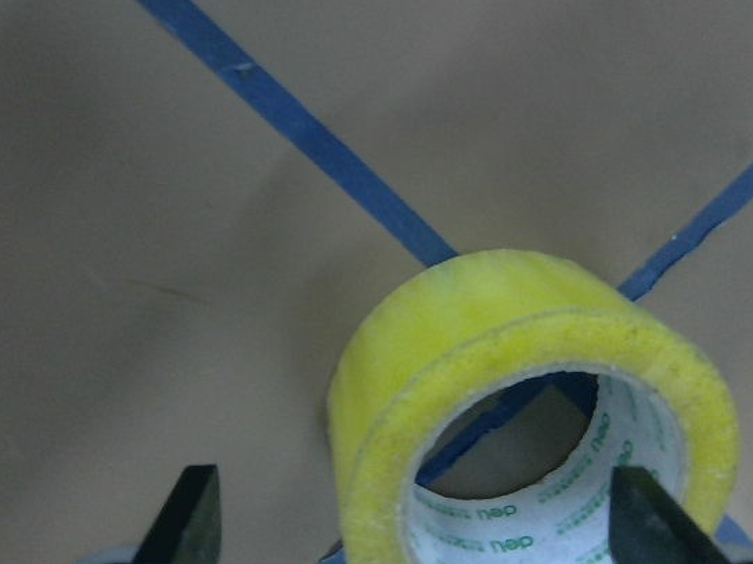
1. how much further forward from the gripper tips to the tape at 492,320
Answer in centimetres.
approx. 1.1 cm
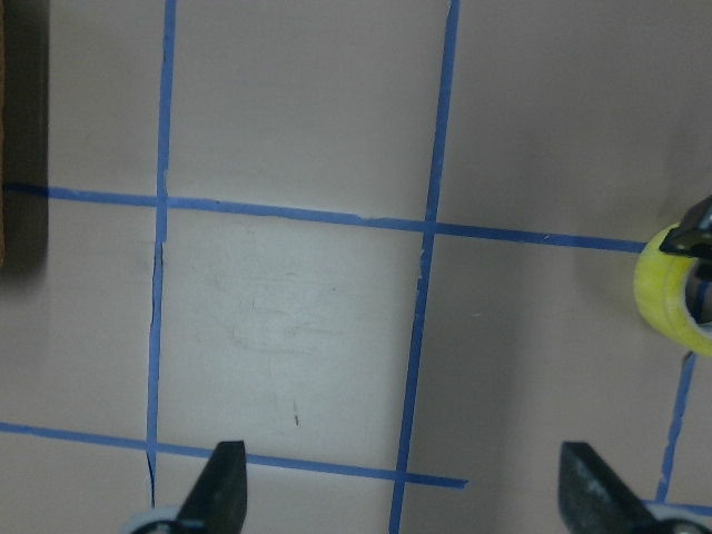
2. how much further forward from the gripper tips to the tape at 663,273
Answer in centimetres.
approx. 25.0 cm
